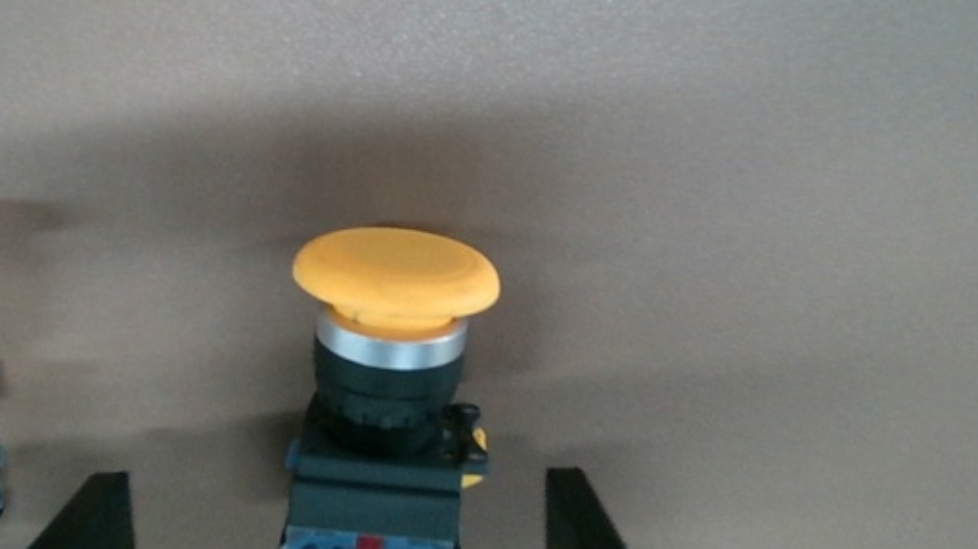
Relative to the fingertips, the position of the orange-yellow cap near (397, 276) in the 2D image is higher.
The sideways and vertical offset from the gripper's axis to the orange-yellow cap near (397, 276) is 0 inches right and 2 inches up.
